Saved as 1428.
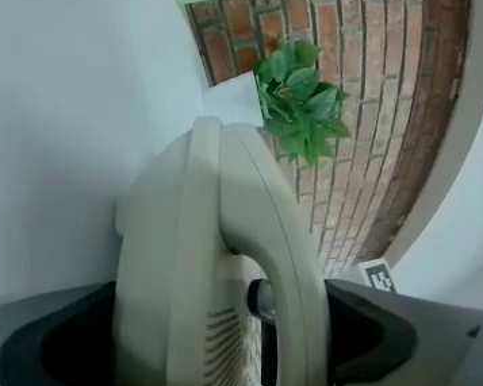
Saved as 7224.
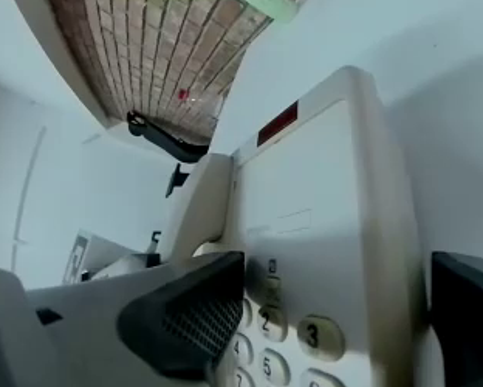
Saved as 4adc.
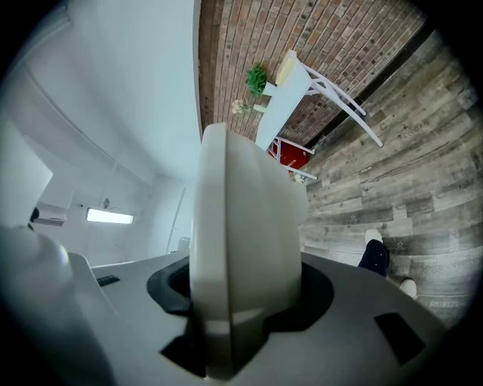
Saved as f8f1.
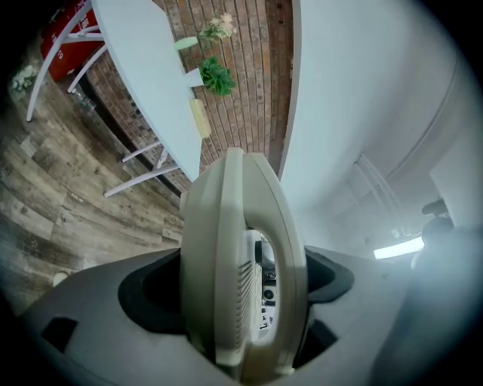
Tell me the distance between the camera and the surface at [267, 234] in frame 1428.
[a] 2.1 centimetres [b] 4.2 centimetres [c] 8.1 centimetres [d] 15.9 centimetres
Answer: [c]
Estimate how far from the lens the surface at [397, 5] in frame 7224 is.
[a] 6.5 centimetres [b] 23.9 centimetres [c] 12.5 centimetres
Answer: [c]
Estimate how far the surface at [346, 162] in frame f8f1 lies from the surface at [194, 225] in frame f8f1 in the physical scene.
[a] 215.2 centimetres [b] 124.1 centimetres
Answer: [a]
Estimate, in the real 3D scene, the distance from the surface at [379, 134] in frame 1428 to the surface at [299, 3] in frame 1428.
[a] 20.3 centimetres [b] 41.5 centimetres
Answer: [b]
